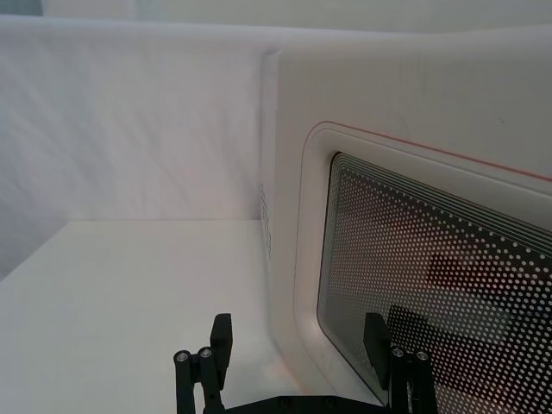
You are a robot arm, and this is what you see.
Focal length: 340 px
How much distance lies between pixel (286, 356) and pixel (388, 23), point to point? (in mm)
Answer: Roughly 568 millimeters.
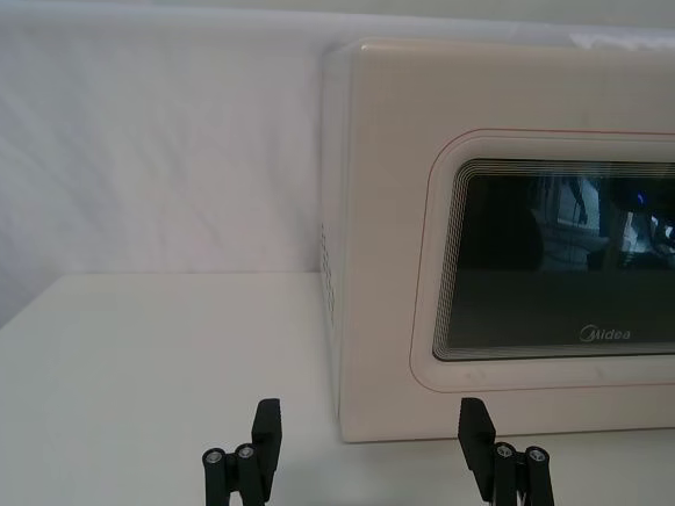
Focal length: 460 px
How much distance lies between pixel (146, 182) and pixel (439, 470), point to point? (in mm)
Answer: Roughly 415 millimeters.
